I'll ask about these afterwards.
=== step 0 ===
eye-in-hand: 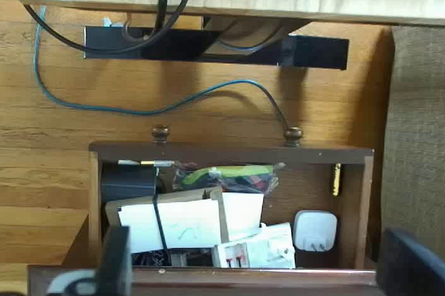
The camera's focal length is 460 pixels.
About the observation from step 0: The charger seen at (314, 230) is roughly 0.066 meters across.
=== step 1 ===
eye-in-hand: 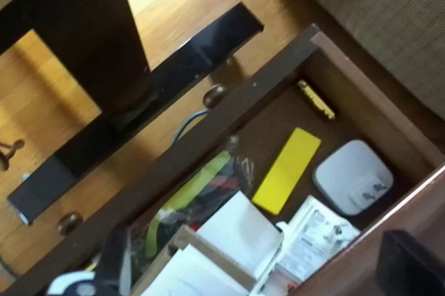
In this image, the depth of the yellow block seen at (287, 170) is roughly 0.444 meters.
